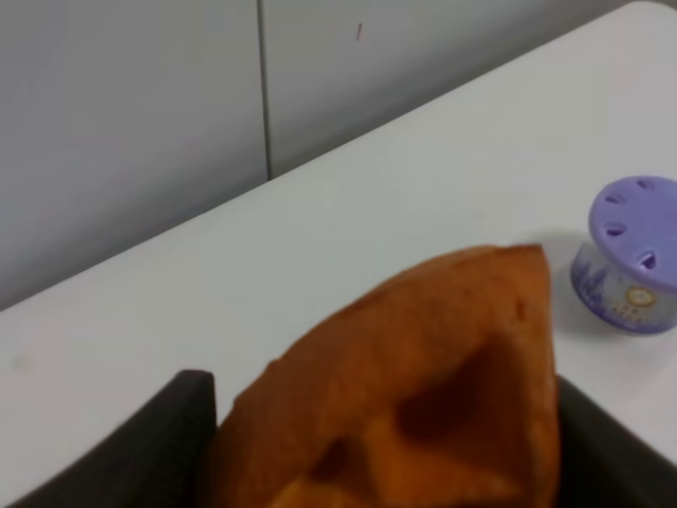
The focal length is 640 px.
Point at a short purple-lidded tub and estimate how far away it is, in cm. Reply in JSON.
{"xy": [624, 274], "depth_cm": 32.7}
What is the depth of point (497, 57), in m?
0.596
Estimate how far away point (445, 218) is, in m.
0.416
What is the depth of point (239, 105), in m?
0.415
